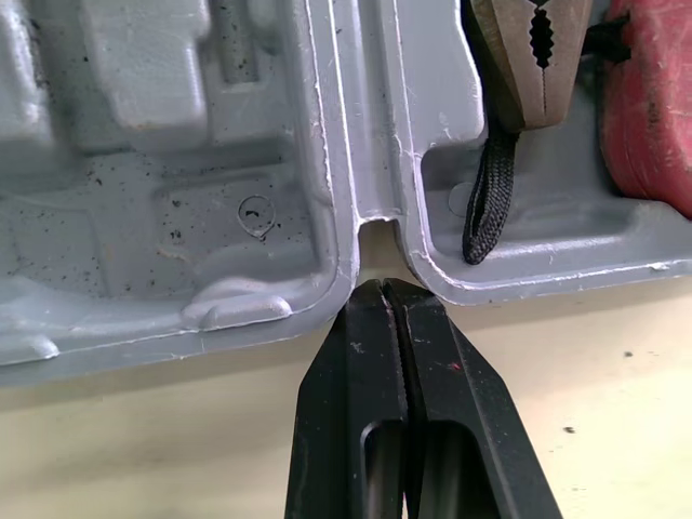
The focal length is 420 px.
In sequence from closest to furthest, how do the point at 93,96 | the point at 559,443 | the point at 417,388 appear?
the point at 417,388 < the point at 93,96 < the point at 559,443

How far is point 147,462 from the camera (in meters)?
0.103

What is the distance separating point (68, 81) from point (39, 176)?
22mm

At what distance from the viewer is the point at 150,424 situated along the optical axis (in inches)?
4.00

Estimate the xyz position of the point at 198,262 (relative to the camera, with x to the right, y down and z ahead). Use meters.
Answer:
(-0.034, 0.000, 0.100)

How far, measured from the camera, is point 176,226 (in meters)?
0.099

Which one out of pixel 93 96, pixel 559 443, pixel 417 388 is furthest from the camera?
pixel 559 443

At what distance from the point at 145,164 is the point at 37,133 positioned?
0.022 meters

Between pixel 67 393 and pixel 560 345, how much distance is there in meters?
0.122

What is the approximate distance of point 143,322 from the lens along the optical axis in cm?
8.0

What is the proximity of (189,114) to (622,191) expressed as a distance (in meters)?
0.101

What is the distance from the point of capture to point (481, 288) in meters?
0.086

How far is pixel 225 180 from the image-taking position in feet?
0.324

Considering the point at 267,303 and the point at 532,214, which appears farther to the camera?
the point at 532,214

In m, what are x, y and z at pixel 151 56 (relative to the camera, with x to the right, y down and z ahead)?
(-0.035, -0.037, 0.075)

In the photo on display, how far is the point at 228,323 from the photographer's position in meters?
0.079

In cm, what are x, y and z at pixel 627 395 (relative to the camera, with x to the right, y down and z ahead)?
(7.7, 3.6, 11.5)

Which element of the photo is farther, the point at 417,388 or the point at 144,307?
the point at 144,307

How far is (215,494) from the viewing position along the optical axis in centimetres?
10.5

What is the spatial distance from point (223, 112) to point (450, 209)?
0.054 m

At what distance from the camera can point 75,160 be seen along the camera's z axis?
0.302ft

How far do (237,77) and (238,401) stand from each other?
73 mm

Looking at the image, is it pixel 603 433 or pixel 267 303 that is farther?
pixel 603 433
